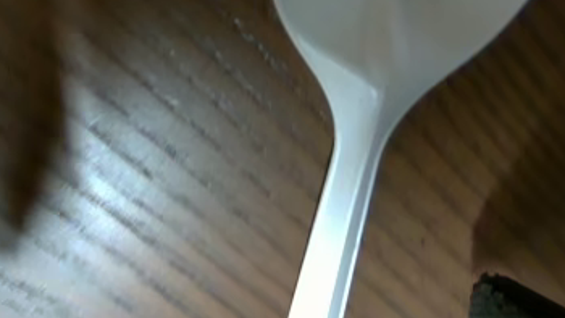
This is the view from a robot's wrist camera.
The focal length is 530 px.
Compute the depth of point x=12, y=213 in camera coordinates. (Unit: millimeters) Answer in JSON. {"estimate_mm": 95}
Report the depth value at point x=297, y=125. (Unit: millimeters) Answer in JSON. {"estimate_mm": 91}
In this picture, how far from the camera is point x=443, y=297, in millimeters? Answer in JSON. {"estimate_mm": 116}
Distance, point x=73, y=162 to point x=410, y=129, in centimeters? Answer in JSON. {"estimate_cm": 6.0}
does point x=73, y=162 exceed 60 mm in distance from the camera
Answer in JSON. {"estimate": true}
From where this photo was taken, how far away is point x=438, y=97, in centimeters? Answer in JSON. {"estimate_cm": 9.0}
